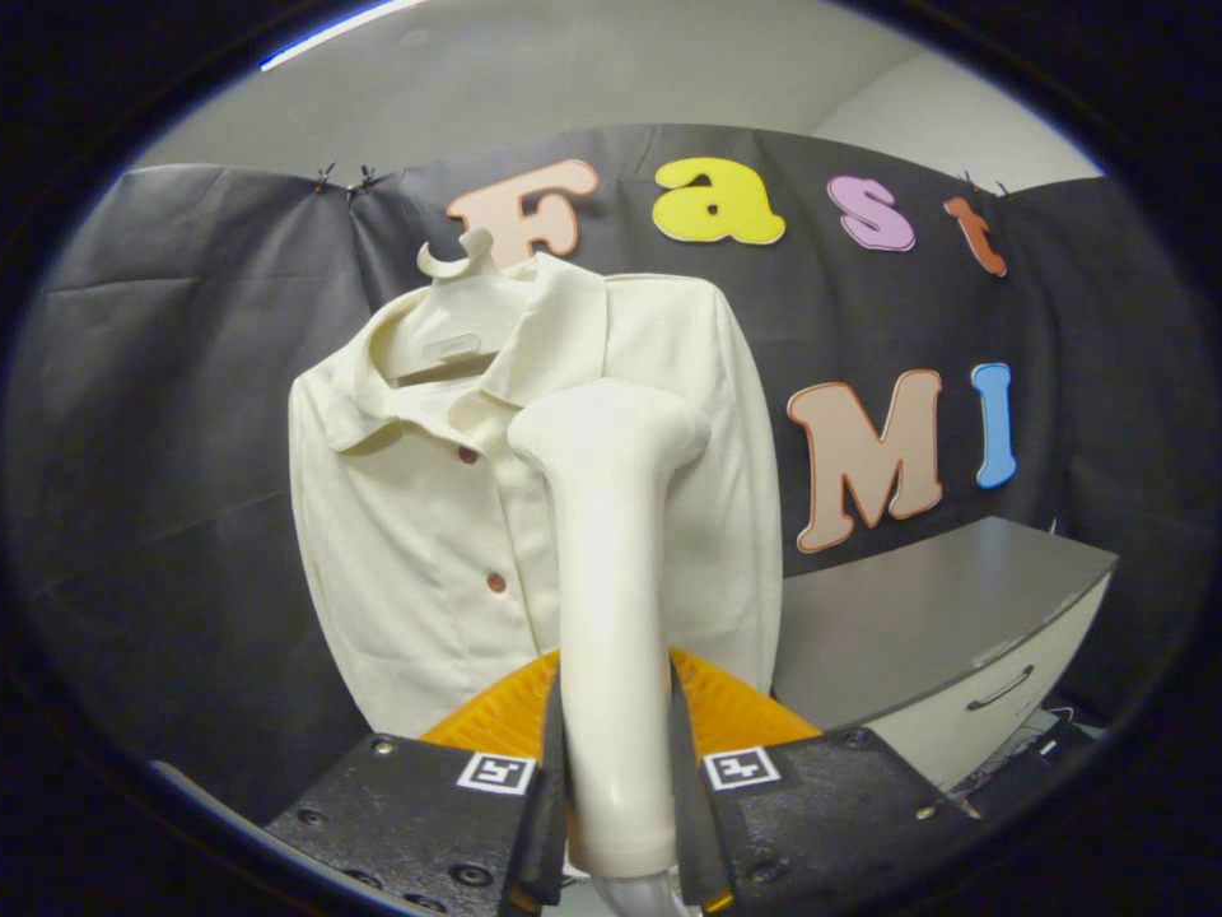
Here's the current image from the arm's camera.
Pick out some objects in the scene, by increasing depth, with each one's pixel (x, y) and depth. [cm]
1. cream button shirt: [428, 553], 27.6 cm
2. white clothes hanger: [470, 310], 28.4 cm
3. colorful letter cutout: [498, 208], 56.4 cm
4. colorful letter cutout: [708, 199], 56.5 cm
5. colorful letter cutout: [870, 218], 56.8 cm
6. colorful letter cutout: [894, 470], 63.9 cm

